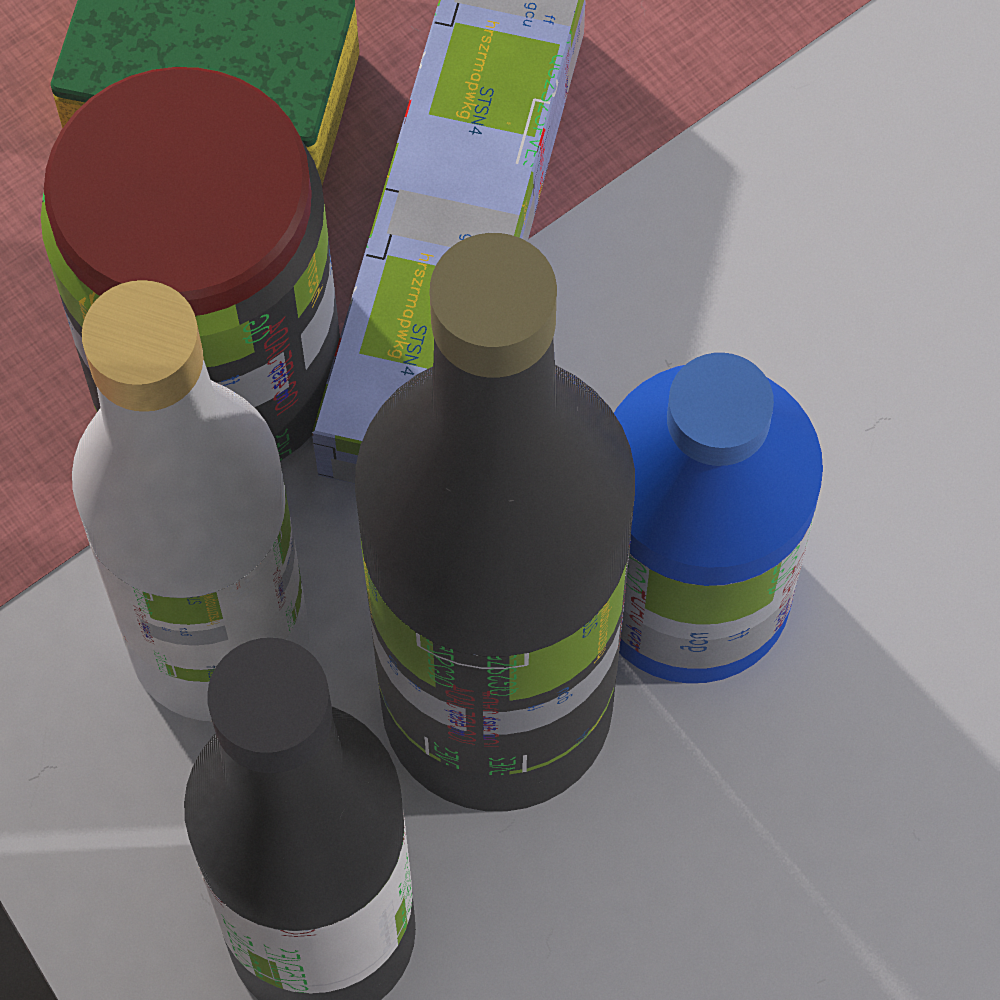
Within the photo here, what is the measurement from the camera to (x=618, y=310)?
3.409 ft

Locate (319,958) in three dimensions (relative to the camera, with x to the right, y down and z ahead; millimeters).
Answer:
(-52, 132, 869)

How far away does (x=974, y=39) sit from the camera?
1080 millimetres

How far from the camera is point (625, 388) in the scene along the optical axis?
3.372ft

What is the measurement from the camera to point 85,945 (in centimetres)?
95.4

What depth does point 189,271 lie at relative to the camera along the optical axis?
893 mm

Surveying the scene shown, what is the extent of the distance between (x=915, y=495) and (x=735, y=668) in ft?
0.296

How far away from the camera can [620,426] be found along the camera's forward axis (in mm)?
817

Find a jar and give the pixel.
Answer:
(202, 230)

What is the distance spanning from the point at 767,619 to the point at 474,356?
0.271 metres

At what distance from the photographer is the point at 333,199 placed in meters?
1.055

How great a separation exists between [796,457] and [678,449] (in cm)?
3.9

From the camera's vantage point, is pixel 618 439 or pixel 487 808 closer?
pixel 618 439

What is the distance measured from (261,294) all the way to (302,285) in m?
0.017

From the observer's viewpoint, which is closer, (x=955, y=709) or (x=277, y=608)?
(x=277, y=608)

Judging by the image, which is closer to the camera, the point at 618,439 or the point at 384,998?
the point at 618,439

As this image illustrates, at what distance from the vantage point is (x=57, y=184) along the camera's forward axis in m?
0.904

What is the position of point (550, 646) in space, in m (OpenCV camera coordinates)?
(0.014, 0.041, 0.833)
